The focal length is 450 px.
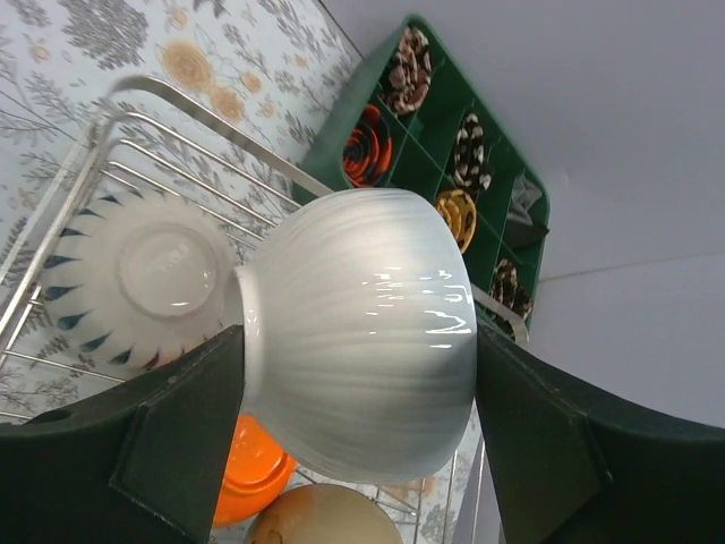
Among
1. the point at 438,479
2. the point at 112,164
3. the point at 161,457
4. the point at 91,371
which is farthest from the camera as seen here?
the point at 438,479

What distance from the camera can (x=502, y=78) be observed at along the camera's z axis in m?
0.485

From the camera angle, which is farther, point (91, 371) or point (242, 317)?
point (91, 371)

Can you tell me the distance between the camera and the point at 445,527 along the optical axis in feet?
1.571

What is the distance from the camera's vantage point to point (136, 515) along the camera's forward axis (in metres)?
0.076

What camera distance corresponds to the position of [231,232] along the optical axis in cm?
36.3

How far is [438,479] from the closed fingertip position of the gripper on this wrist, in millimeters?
405

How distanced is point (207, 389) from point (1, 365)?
0.225 m

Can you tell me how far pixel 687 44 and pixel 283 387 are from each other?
472 mm

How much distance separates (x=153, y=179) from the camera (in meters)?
0.325

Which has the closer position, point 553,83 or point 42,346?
point 42,346

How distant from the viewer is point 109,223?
9.30 inches

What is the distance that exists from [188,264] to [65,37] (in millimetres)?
192

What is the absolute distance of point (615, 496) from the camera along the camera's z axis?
63 mm

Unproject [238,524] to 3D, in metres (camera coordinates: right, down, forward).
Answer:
(-0.094, 0.186, 0.331)

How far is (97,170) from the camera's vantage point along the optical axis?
301 millimetres

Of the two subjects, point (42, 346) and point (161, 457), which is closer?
point (161, 457)

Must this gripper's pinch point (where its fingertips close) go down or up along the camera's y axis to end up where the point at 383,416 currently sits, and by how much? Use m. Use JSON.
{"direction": "down", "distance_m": 0.020}

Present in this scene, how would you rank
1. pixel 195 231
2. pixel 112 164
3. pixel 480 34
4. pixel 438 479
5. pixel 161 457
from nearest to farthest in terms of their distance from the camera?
pixel 161 457
pixel 195 231
pixel 112 164
pixel 480 34
pixel 438 479

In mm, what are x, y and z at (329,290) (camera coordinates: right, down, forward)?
(-10, 4, 129)

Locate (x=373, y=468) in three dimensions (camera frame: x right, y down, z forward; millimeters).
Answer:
(3, 57, 132)

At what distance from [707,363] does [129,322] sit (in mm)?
562

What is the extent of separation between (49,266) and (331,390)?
0.197 meters

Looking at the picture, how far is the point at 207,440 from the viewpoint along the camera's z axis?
0.108 m

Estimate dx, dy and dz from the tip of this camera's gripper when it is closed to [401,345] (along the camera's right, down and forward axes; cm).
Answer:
(1.2, 0.0, -2.4)

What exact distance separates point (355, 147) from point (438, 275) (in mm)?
312

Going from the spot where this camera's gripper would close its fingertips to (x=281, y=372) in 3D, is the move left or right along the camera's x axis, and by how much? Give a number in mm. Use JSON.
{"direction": "left", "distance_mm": 22}
